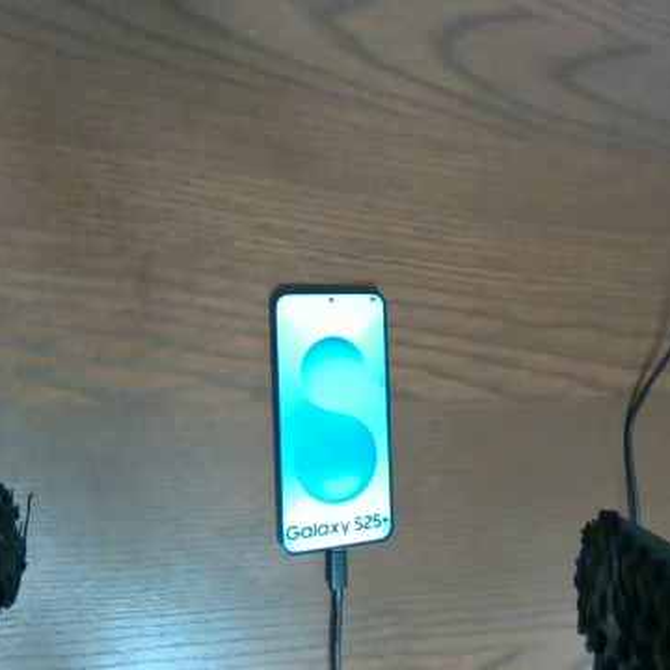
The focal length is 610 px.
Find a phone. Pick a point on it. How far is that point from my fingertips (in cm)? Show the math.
Where the fingertips would meet: pixel (292, 549), depth ≈ 9.5 cm
Phone: pixel (328, 337), depth ≈ 37.2 cm
Ahead = object depth − fingertip depth = 37.2 − 9.5 = 27.7 cm
Right of the fingertips ≈ 1.9 cm
Down from the fingertips ≈ -3.2 cm
Distance = √(ahead² + right² + down²) = √(27.7² + 1.9² + (-3.2)²) = 27.9 cm
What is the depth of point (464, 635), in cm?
41.0
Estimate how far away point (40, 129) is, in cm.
32.5
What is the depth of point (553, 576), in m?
0.44
